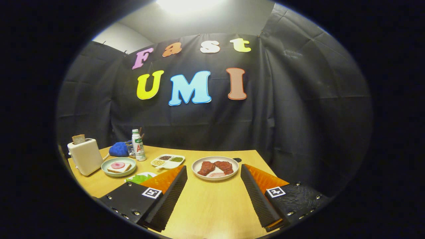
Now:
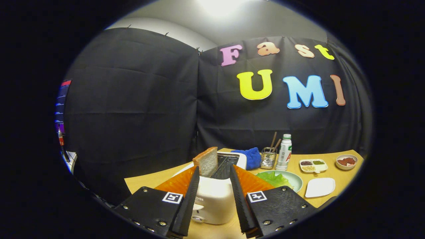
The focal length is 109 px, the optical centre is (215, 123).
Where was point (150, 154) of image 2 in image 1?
hidden
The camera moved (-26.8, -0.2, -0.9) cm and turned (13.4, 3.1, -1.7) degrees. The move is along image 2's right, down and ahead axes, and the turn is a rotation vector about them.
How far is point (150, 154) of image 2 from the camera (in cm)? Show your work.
Match in image 1: hidden, so can't triangulate
Depth ≈ 74.0 cm
